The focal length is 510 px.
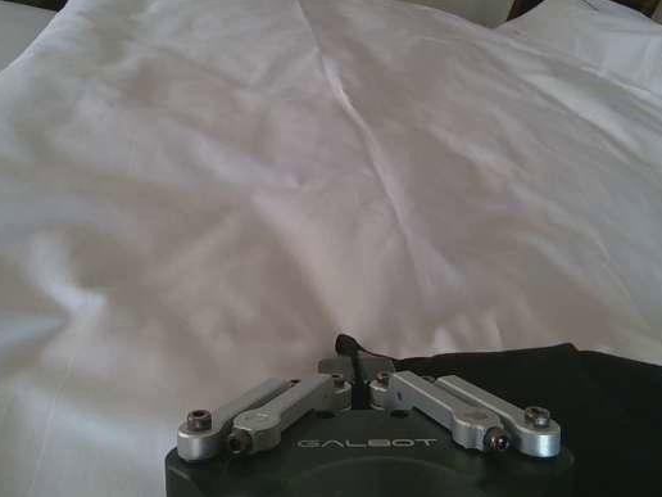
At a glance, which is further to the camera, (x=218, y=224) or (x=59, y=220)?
(x=218, y=224)

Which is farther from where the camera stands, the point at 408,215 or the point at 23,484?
the point at 408,215

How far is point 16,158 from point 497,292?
283mm

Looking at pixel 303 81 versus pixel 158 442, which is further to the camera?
pixel 303 81

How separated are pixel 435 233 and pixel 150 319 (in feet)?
0.582

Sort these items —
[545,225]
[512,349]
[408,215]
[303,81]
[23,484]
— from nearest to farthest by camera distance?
1. [23,484]
2. [512,349]
3. [408,215]
4. [545,225]
5. [303,81]

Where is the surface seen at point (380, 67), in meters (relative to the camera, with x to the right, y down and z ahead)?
(0.062, -0.226, 0.635)

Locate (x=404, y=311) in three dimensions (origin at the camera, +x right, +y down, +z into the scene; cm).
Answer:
(3.7, 3.1, 25.5)

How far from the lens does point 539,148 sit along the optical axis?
20.54 inches

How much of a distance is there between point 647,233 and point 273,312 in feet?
1.156

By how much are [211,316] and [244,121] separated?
209 mm

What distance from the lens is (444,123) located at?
0.516 m

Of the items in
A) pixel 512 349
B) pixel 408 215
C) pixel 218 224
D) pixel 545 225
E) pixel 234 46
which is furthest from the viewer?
pixel 234 46

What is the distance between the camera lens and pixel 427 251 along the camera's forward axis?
296mm

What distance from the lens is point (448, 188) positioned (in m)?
0.383

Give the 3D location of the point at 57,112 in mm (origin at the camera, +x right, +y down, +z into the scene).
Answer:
(-184, -91, 337)

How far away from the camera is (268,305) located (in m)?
0.240

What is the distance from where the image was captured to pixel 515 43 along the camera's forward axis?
119.4cm

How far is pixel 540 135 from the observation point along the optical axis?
1.825 ft

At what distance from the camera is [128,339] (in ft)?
0.655

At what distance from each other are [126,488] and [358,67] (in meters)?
0.534

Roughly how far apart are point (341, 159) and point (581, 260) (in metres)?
0.187

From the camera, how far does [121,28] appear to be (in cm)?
56.1
